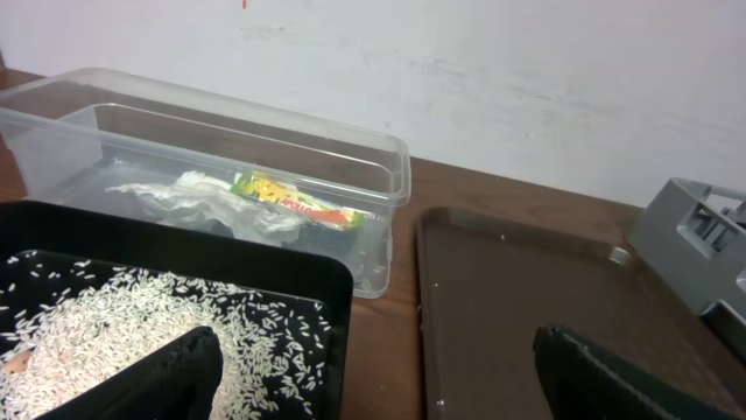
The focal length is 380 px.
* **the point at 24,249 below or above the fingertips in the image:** Above
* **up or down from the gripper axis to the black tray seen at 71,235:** Down
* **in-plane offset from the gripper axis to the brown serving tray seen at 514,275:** 6 inches to the right and 7 inches down
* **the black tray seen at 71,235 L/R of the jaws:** Left
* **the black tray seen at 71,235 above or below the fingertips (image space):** Above
